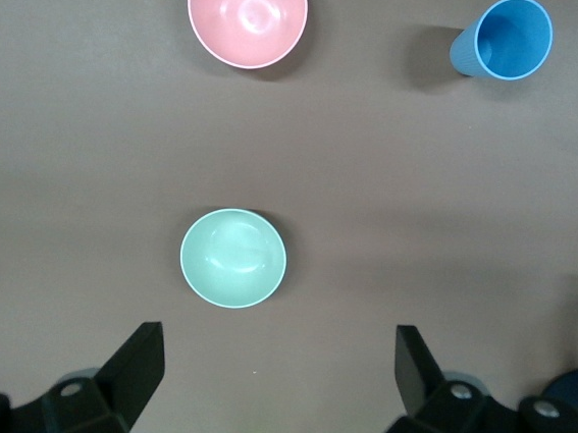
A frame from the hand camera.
Prompt: Estimate the camera's range to the blue bowl @ 232,254. (Unit: centimeters)
Response: 54.5

Prompt: Would you say the blue bowl @ 232,254 is left or right of the gripper?
Response: left

